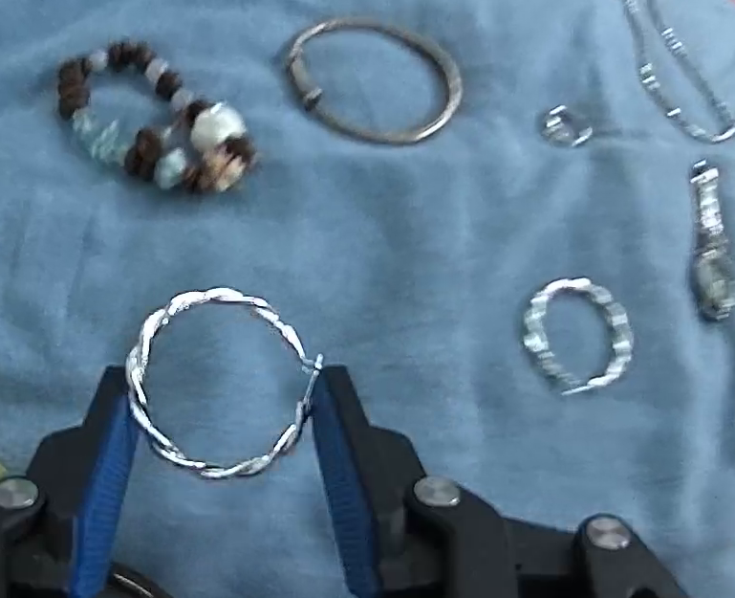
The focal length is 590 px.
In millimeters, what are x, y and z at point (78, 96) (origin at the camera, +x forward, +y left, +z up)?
(173, 96, 68)

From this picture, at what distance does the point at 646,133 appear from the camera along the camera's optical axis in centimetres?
24.4

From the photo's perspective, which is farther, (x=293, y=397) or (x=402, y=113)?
(x=402, y=113)

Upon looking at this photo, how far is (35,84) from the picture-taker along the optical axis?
177 mm

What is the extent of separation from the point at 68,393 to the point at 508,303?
0.440 ft

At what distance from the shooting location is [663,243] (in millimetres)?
214

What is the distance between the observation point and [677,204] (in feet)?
0.743

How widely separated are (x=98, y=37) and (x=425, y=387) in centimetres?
17.5

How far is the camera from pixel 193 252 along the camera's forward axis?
16.7 cm

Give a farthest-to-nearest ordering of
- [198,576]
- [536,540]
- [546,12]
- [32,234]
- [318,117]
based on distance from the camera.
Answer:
[546,12], [318,117], [32,234], [198,576], [536,540]

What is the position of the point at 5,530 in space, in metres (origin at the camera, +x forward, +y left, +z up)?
(0.064, 0.047, -0.034)

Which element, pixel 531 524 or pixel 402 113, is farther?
pixel 402 113

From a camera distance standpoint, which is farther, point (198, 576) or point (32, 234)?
point (32, 234)

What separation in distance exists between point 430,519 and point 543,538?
0.063 ft

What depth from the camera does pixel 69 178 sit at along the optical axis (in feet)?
0.544

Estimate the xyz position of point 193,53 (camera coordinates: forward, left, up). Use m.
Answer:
(0.203, 0.064, 0.094)

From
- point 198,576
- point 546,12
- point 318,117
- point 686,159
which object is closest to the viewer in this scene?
point 198,576

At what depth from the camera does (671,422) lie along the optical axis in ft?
0.592

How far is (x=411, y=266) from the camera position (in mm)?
184

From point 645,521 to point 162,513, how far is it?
0.473ft

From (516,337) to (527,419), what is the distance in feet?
0.086

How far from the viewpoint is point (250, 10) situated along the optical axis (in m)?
0.220

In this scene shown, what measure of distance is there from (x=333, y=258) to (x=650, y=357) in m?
0.117
